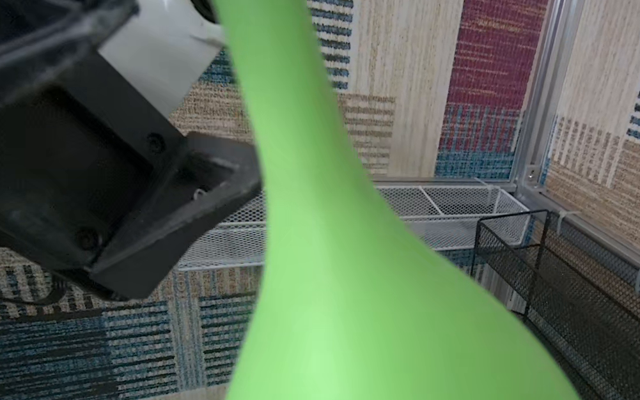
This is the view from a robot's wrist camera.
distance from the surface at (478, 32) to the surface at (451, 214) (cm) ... 22.3
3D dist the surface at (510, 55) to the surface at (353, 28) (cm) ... 22.8
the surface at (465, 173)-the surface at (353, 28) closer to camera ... surface at (353, 28)
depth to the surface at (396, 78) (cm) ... 55.9
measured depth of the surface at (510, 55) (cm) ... 58.3
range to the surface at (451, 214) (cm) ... 58.0
